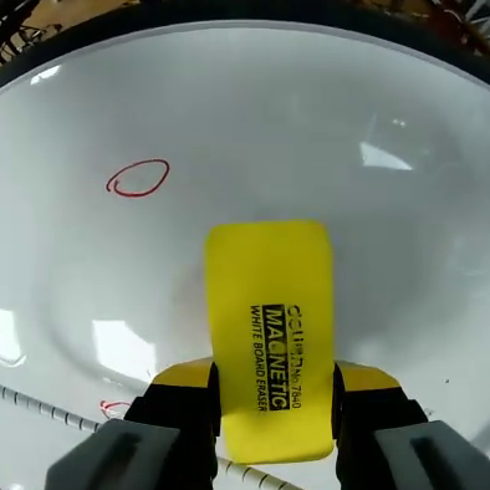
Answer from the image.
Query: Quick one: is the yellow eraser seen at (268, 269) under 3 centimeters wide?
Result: No
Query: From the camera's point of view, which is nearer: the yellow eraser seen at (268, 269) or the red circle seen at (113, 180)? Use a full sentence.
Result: Of the red circle seen at (113, 180) and the yellow eraser seen at (268, 269), the one nearer the lens is the yellow eraser.
